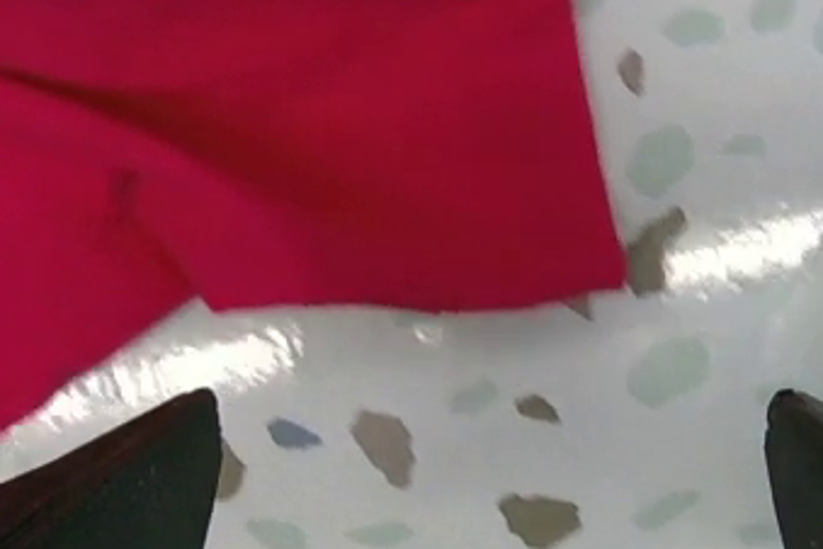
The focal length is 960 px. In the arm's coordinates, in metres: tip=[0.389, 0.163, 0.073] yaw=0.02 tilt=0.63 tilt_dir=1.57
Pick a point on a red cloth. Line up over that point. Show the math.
Red cloth: pixel (117, 10)
Spot straight below the gripper: (490, 317)
Offset right in the image ~ -0.072 m
Offset up in the image ~ 0.063 m
Image right, in the arm's axes = (cos(yaw), sin(yaw)) = (cos(0.02), sin(0.02)) = (1.000, 0.020)
Image up, in the arm's axes = (-sin(yaw), cos(yaw)) = (-0.020, 1.000)
Move = offset right * image right + offset up * image up = -0.072 * (1.000, 0.020) + 0.063 * (-0.020, 1.000) = (-0.073, 0.062) m
New position = tip + move = (0.389, 0.163) + (-0.073, 0.062) = (0.316, 0.225) m
Distance to move = sqrt((-0.073)**2 + 0.062**2) = 0.096 m
Lined up already (within 0.02 m)? 0.096 >= 0.02, so no
